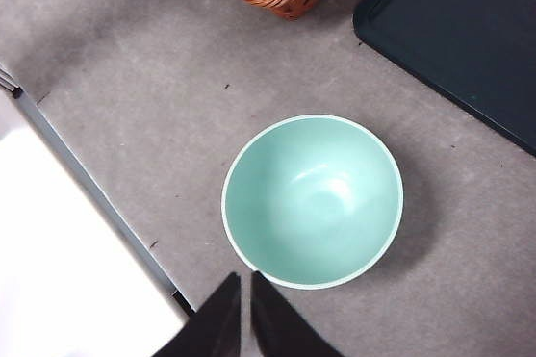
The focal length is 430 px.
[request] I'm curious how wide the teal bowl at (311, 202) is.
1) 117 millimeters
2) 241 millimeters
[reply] 1
